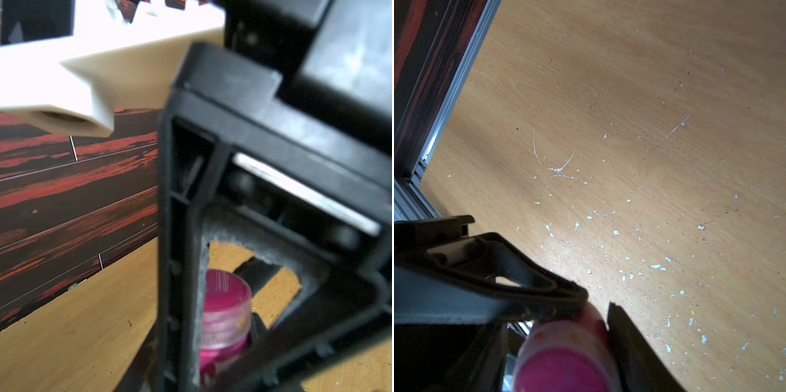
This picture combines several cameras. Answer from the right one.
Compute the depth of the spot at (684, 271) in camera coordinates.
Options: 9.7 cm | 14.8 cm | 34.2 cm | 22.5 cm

34.2 cm

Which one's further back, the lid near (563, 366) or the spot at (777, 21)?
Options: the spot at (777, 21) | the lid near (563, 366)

the spot at (777, 21)

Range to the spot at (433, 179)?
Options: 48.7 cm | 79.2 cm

48.7 cm

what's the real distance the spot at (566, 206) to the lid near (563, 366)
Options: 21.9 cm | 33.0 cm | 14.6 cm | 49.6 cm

33.0 cm

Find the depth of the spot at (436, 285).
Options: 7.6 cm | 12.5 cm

7.6 cm

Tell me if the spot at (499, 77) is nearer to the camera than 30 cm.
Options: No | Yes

No

